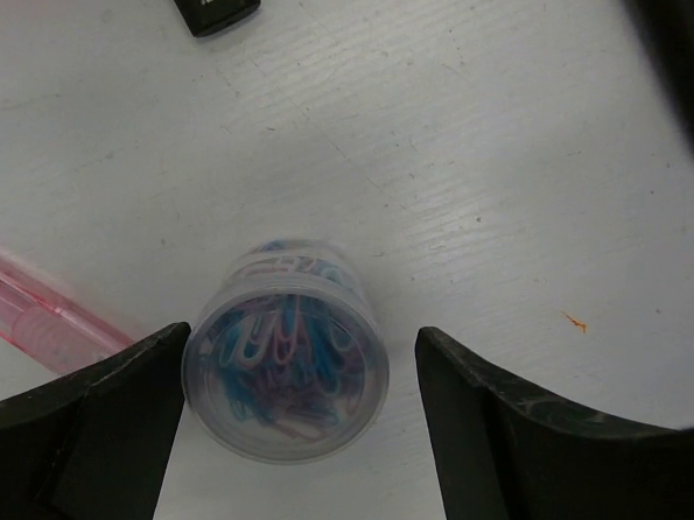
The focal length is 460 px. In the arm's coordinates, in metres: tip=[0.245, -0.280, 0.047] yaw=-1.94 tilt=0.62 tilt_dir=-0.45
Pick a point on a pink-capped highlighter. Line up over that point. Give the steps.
Pink-capped highlighter: pixel (64, 337)
Spot straight below the gripper: (302, 335)
Error right in the picture ≈ -0.088 m
Error up in the picture ≈ -0.008 m
Picture right, in the arm's axes = (cos(yaw), sin(yaw)) = (cos(-1.94), sin(-1.94)) = (-0.361, -0.933)
Picture up, in the arm's axes = (-sin(yaw), cos(yaw)) = (0.933, -0.361)
Move = error right * picture right + error up * picture up = -0.088 * (-0.361, -0.933) + (-0.008) * (0.933, -0.361) = (0.024, 0.085) m
New position = tip + move = (0.245, -0.280) + (0.024, 0.085) = (0.269, -0.195) m
Distance to move = sqrt(0.024^2 + 0.085^2) = 0.088 m
Lined up already (within 0.02 m)? 0.088 >= 0.02, so no
